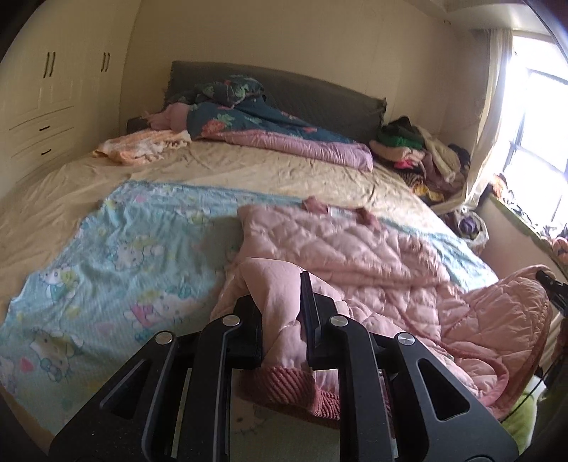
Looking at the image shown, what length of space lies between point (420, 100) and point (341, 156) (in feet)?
5.835

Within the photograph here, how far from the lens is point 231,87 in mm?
1230

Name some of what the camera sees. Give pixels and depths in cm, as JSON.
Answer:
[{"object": "light blue cartoon sheet", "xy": [117, 263], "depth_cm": 31.6}, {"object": "pink quilted jacket", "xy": [355, 256], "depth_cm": 37.6}]

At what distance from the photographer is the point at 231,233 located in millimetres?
472

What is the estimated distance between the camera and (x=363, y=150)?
1360 millimetres

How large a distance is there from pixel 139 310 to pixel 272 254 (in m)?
0.232

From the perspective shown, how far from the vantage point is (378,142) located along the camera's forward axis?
1879mm

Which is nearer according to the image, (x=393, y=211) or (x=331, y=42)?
(x=393, y=211)

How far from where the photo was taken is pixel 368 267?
1.219 feet

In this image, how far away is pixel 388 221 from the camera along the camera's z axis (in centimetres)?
71.0

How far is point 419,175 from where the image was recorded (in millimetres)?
1583

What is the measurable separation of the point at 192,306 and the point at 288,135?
117.3 centimetres

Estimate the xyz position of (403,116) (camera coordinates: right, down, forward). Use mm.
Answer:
(1200, -1090, 1745)

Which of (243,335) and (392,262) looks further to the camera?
(392,262)

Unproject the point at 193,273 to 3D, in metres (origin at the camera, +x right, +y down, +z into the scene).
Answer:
(-0.155, 0.081, 0.349)

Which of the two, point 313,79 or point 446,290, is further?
point 313,79

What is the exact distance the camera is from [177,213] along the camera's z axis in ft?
1.609

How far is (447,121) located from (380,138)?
1.191 metres
